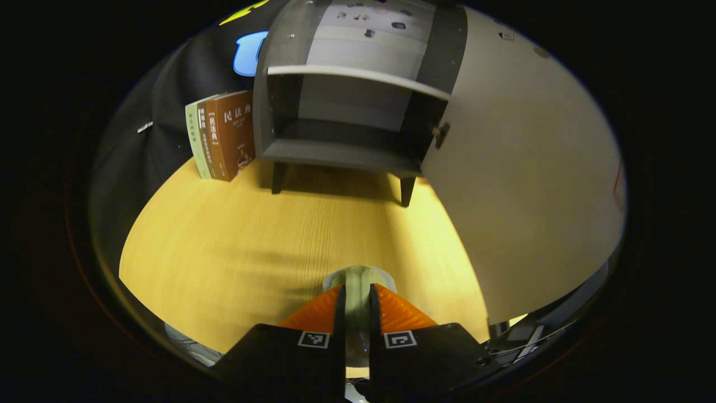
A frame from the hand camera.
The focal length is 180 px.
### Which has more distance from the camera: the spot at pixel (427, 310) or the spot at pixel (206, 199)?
The spot at pixel (206, 199) sits farther back.

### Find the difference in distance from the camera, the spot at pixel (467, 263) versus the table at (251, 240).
The spot at pixel (467, 263) sits 4.9 centimetres further back.

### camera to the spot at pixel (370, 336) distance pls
Roughly 6.9 centimetres from the viewpoint.

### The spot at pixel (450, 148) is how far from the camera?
The spot at pixel (450, 148) sits about 27.0 centimetres away.

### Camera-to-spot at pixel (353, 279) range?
Roughly 14.2 centimetres from the viewpoint.

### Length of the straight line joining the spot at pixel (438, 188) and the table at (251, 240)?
About 37.1 centimetres.

